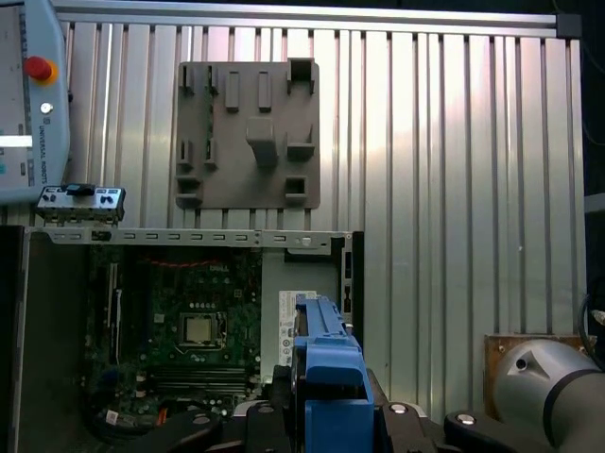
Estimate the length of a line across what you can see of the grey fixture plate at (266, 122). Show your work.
True size: about 21.3 cm
Edges: (248, 62), (248, 208)
Size in the image = 208 - 62 = 146 px
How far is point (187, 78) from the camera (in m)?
0.527
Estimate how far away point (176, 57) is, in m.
0.552
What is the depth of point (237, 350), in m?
0.509
